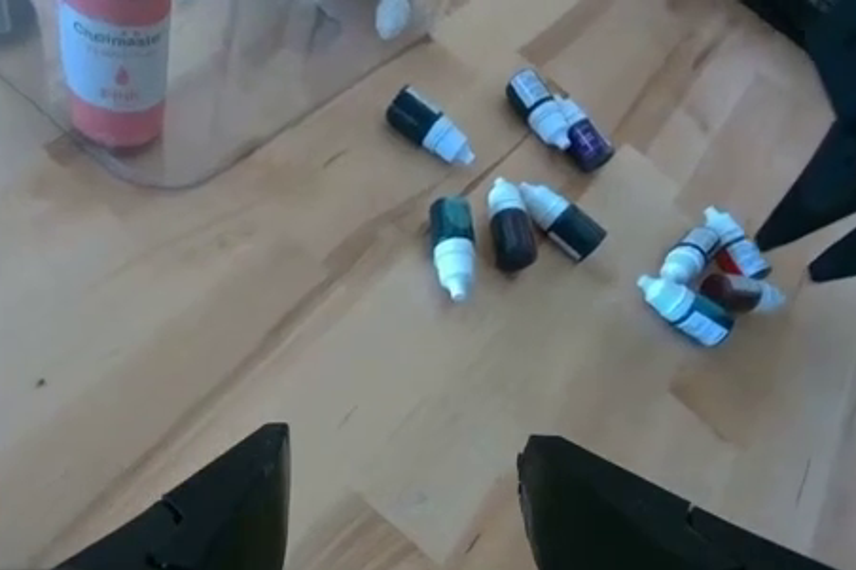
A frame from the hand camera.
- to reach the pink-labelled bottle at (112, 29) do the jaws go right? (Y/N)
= N
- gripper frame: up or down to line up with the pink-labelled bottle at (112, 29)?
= up
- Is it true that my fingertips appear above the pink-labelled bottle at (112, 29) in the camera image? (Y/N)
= N
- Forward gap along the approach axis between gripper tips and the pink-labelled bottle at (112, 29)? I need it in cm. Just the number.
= 12.5
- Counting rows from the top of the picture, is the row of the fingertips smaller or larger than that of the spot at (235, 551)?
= smaller
